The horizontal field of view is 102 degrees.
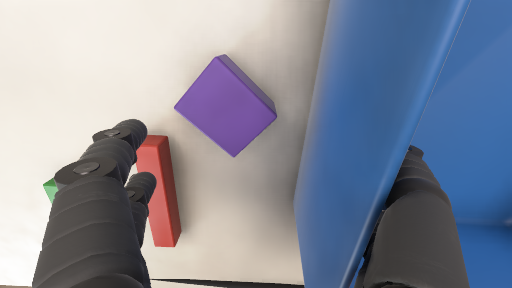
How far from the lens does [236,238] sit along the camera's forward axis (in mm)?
265

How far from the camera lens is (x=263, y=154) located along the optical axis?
0.700ft

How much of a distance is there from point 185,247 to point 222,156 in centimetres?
14.7

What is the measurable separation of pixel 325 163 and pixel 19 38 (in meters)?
0.258

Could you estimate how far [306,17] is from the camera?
162 mm

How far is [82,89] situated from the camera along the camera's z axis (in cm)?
18.8

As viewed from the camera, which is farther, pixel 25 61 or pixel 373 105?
pixel 25 61

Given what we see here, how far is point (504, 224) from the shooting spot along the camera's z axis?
23.3 centimetres

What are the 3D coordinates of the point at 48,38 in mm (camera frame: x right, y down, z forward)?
(-168, -86, 171)

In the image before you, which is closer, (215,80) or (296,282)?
(215,80)

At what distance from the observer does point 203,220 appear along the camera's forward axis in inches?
9.97

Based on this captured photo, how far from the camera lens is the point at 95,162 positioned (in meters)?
0.075

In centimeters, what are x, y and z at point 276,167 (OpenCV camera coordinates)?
(2.1, 2.5, 22.0)

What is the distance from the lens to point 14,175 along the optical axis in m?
0.229

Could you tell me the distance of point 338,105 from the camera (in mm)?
117

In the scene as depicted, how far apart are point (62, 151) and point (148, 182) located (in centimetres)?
15.5

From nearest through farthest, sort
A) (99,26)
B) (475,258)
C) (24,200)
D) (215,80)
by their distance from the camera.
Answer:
(215,80), (99,26), (475,258), (24,200)

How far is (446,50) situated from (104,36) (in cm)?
21.5

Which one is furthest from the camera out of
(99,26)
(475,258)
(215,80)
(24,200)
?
(24,200)

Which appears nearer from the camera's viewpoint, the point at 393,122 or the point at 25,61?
the point at 393,122

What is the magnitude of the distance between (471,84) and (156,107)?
0.270 meters

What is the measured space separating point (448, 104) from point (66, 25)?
321 millimetres

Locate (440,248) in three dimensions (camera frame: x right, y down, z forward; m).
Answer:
(0.043, 0.024, 0.049)
